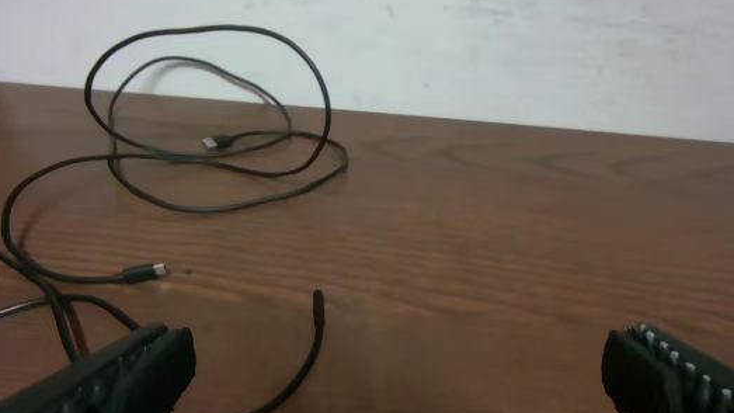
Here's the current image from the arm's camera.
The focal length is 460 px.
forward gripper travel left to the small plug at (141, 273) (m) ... 0.19
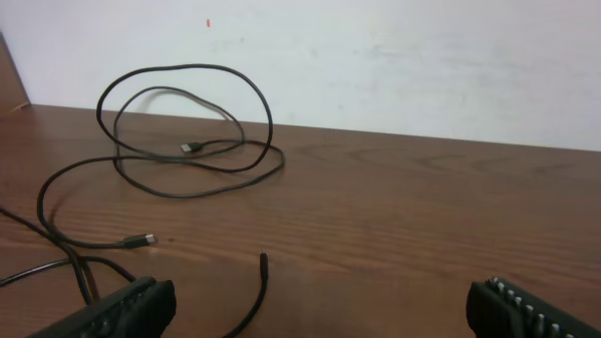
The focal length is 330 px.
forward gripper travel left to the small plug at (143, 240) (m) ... 0.19
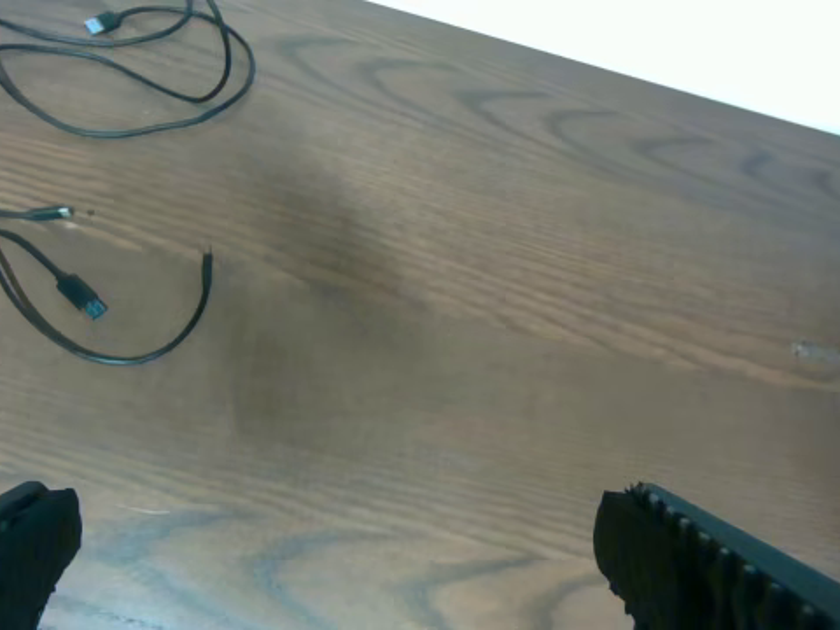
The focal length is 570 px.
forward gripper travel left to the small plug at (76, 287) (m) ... 0.32
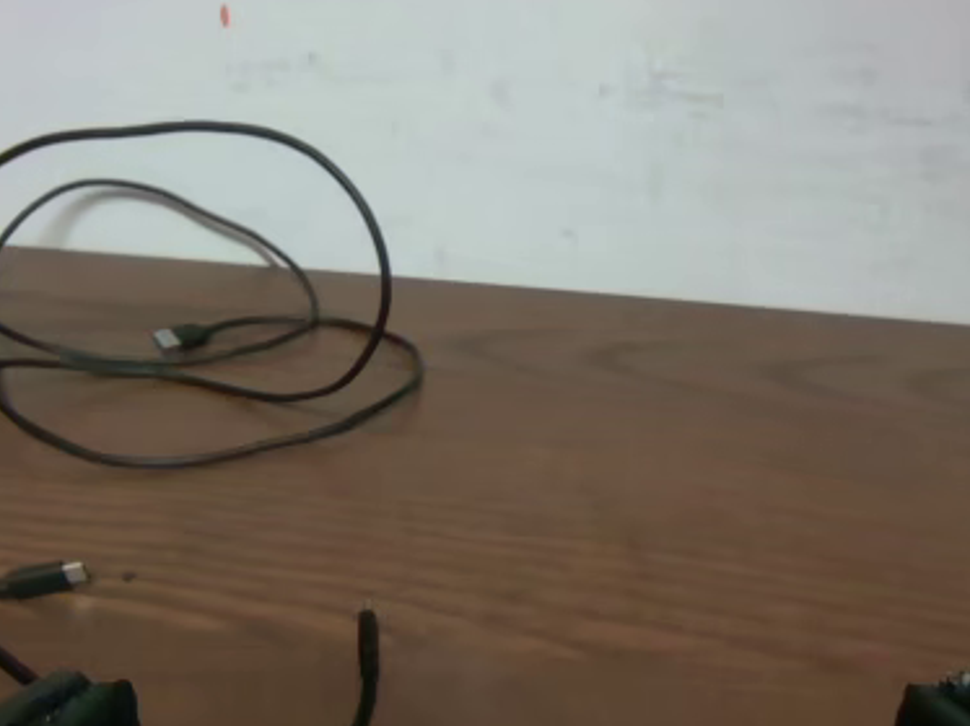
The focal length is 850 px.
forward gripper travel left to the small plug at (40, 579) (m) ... 0.19
